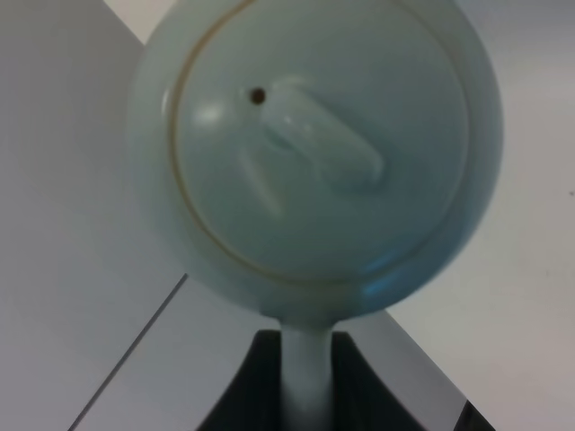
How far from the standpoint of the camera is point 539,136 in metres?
0.189

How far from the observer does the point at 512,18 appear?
0.553 ft

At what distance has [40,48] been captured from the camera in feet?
1.210
